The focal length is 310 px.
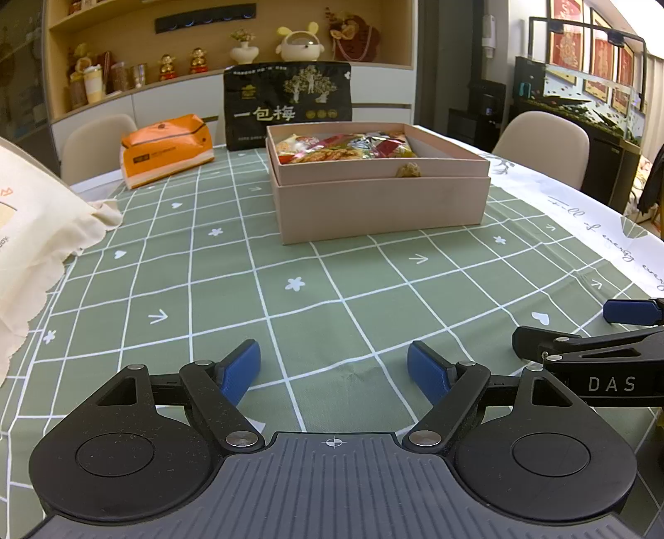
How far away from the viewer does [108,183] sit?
0.445 metres

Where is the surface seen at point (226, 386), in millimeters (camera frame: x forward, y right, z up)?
(99, -37, -39)

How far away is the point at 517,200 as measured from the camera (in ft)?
1.144

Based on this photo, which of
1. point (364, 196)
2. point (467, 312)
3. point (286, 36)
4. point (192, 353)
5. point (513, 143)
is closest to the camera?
point (192, 353)

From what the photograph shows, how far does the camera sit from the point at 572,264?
234 millimetres

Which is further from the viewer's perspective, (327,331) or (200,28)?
(200,28)

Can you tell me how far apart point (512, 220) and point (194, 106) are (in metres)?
1.201

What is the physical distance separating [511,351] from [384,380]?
0.267ft

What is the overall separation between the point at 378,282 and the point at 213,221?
6.97 inches

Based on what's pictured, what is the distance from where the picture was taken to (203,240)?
0.259m

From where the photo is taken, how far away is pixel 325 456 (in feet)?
0.181

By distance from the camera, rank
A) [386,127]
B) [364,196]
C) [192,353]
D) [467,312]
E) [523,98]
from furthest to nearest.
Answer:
[523,98] → [386,127] → [364,196] → [467,312] → [192,353]

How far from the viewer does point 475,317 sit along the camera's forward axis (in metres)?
0.184

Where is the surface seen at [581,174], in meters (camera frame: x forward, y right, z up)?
(0.685, 0.762, 0.305)

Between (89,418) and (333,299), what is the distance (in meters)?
0.160

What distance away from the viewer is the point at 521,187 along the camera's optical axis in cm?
39.2

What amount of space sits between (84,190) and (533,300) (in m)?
0.685

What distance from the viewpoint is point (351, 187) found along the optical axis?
0.763 feet

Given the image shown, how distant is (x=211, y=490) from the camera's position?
0.043 m

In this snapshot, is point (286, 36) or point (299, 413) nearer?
point (299, 413)

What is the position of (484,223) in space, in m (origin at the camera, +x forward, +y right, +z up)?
(0.289, 0.156, 0.052)

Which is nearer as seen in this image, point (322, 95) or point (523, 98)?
point (322, 95)

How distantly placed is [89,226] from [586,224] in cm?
60.6
